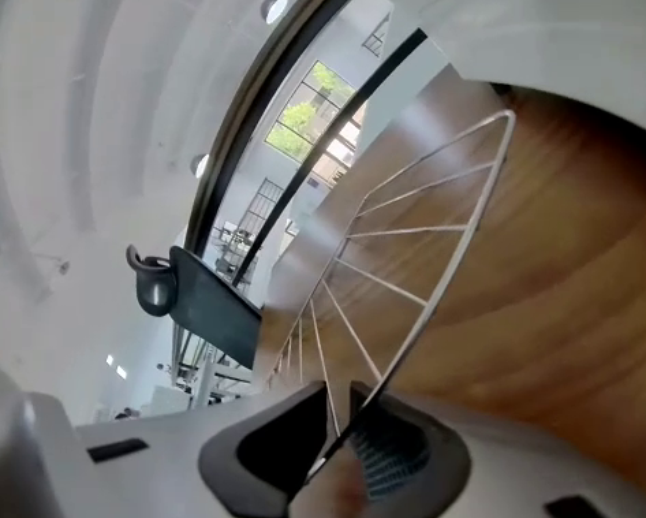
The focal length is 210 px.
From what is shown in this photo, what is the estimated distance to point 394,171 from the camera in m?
0.236

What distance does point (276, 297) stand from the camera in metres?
0.414

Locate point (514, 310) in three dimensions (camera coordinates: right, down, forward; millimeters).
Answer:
(94, 24, 75)

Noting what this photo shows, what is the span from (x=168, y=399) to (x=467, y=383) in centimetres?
173.0

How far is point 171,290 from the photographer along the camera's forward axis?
0.588 meters

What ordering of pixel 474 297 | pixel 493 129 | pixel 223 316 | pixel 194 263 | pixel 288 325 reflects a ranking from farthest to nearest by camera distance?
pixel 223 316 → pixel 194 263 → pixel 288 325 → pixel 493 129 → pixel 474 297

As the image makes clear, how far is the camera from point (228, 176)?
538mm

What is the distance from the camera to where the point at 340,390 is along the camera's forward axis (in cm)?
15.2

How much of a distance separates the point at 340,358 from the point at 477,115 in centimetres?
26.4

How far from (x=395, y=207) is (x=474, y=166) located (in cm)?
8.5

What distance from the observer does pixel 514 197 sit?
0.097m

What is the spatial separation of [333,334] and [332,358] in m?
0.025

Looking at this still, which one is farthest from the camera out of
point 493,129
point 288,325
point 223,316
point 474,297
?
point 223,316

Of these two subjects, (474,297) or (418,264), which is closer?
(474,297)

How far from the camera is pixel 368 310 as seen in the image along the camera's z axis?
0.171 m

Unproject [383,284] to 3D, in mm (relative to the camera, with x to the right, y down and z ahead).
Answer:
(51, 22, 168)

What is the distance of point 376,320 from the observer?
15.7 centimetres

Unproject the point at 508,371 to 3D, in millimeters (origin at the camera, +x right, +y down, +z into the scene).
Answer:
(85, 50, 65)

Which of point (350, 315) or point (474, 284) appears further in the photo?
point (350, 315)

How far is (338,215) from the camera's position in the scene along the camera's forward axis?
1.061 feet

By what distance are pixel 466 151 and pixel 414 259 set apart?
108 mm

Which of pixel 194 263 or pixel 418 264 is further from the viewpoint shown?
pixel 194 263
